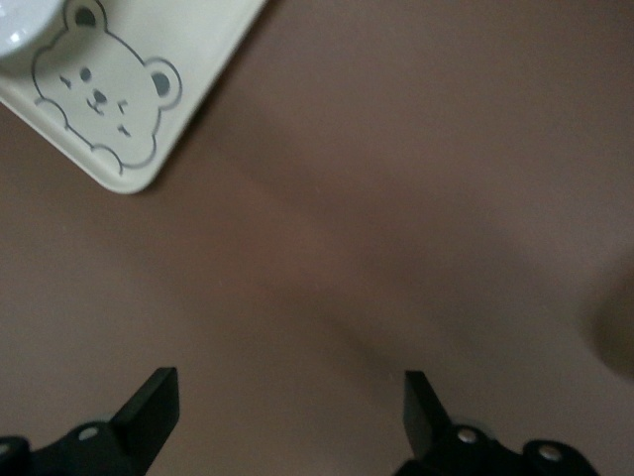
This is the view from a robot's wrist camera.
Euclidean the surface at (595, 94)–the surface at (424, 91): 105 mm
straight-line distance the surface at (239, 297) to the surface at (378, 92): 199 mm
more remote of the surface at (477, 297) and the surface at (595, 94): the surface at (477, 297)
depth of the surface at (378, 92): 260 mm
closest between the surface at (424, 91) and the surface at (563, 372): the surface at (424, 91)
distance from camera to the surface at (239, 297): 332 mm
